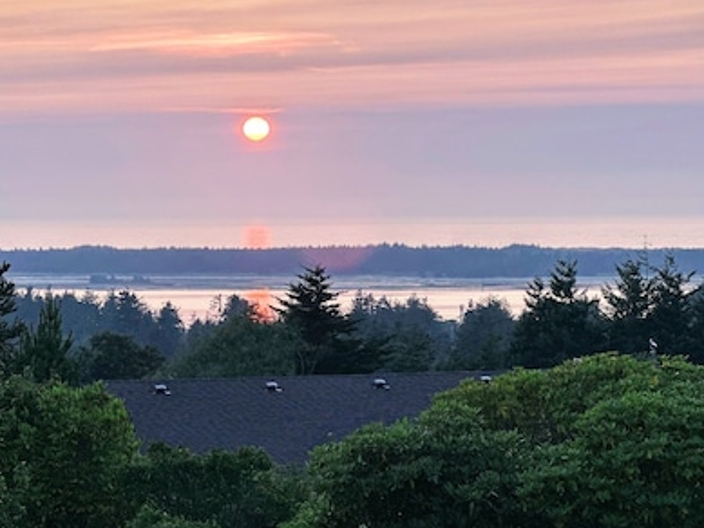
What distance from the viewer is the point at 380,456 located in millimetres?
24386

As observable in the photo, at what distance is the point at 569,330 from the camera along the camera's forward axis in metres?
70.6

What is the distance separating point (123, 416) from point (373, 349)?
136 feet

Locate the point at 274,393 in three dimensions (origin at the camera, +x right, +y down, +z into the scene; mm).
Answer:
(-2476, 4111, 45098)

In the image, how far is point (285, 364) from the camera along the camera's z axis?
70089 millimetres

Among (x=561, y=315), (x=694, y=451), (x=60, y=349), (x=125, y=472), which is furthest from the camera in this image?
(x=561, y=315)

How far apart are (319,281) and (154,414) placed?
3045 centimetres

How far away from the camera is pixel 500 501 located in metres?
24.2

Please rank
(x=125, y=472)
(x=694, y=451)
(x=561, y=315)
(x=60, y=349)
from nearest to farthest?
(x=694, y=451)
(x=125, y=472)
(x=60, y=349)
(x=561, y=315)

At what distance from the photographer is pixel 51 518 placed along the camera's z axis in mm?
30428

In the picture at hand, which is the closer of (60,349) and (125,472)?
(125,472)

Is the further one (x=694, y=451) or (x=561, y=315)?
(x=561, y=315)

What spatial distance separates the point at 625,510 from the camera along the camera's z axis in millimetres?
23496

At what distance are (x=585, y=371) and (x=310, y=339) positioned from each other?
43.0 m

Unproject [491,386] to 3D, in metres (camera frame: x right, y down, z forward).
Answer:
(2.99, 2.63, 30.79)

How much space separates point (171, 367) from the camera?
74.1m

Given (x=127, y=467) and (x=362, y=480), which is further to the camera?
(x=127, y=467)

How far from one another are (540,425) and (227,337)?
1687 inches

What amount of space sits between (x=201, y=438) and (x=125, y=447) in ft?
32.5

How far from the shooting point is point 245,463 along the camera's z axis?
28.9 m

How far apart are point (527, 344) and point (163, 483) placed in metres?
44.1

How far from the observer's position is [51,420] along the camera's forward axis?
30.5m

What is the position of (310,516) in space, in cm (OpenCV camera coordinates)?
(-77, 465, 2626)
